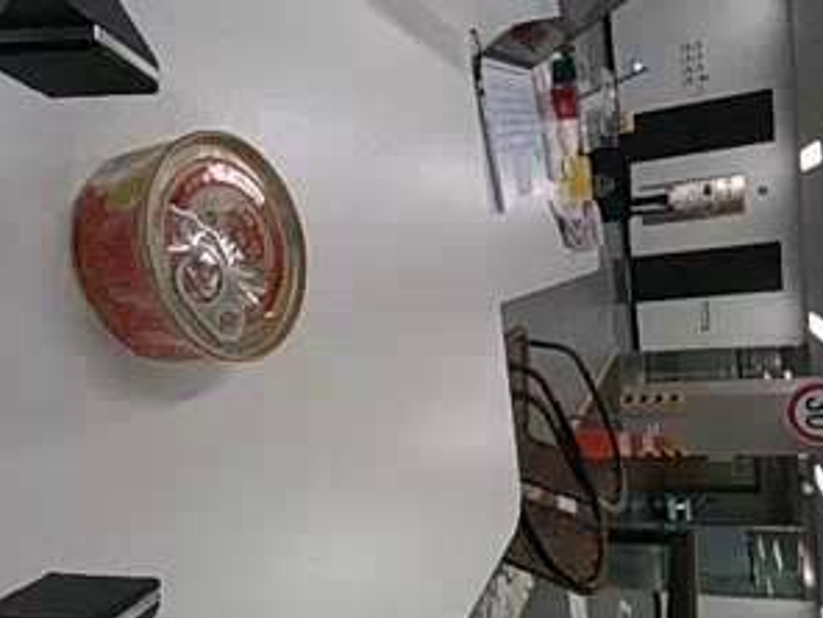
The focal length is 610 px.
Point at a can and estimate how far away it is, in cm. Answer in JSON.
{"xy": [193, 246], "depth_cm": 18.7}
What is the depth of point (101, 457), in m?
0.183
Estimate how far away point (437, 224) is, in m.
0.458
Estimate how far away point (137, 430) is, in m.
0.196
